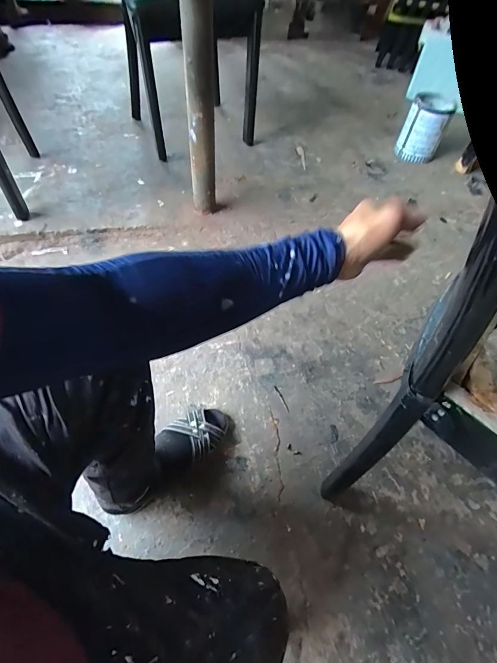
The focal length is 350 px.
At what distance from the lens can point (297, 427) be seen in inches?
30.14

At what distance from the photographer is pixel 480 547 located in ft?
2.129

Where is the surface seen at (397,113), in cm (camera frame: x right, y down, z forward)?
(70.2, -102.4, 165.6)

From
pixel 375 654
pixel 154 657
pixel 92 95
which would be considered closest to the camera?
pixel 154 657

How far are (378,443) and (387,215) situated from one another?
0.973ft

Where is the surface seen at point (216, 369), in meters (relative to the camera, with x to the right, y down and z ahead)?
(-0.077, 0.092, 0.840)

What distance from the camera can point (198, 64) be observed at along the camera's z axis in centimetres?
83.6

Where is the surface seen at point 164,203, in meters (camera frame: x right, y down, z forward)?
(-0.285, -0.437, 1.199)

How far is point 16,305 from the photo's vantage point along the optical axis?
221 millimetres

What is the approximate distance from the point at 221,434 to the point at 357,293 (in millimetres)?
560

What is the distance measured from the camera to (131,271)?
28.1 cm

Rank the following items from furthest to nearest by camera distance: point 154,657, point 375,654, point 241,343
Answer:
point 241,343, point 375,654, point 154,657

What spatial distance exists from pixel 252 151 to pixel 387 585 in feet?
4.625

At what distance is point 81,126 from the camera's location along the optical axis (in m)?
1.497

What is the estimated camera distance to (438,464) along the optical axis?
0.736m

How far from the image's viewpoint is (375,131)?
159.8cm

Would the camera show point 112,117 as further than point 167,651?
Yes

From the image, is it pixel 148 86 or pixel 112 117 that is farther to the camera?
pixel 112 117

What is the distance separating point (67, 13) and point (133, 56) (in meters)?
1.380

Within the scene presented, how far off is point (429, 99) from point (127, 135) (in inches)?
47.28

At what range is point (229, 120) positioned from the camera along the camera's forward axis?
1544mm

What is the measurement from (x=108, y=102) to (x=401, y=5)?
154.0cm

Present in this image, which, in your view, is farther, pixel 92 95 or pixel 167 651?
pixel 92 95
